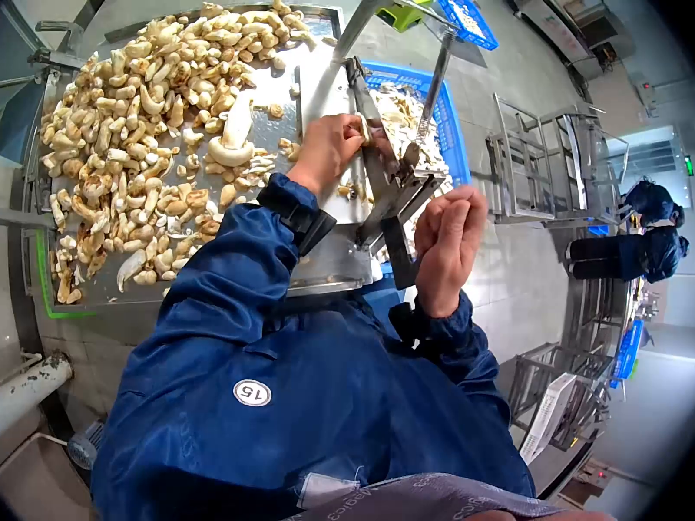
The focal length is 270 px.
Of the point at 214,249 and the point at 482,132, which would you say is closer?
the point at 214,249

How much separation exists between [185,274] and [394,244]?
27.2 centimetres

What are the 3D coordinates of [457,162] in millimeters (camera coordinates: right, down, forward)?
(338, -293, 725)

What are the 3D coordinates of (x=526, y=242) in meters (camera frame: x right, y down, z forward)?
(1.245, -0.108, 1.547)

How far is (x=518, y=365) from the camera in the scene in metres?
1.69

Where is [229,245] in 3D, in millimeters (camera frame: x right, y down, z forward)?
(-132, -16, 279)

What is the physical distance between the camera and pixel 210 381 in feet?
0.59

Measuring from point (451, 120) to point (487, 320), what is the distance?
133.6 cm

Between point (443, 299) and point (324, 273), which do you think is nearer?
point (443, 299)

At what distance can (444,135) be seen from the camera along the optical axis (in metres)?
0.75

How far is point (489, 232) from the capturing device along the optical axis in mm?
1503

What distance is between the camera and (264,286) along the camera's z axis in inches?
11.89

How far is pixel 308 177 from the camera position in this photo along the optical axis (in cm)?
32.8

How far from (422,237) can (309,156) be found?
18.0 cm

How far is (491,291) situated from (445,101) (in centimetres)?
126.8

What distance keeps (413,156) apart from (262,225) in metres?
0.20

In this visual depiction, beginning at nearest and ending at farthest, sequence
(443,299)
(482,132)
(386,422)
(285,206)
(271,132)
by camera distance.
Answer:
1. (386,422)
2. (443,299)
3. (285,206)
4. (271,132)
5. (482,132)

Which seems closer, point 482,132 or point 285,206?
point 285,206

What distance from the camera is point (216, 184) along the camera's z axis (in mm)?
364

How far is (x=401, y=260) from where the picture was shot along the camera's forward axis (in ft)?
1.17

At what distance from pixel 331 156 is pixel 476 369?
1.156 ft

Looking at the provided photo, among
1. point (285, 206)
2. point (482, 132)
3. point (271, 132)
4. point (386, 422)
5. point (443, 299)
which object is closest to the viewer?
point (386, 422)

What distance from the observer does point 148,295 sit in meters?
0.32
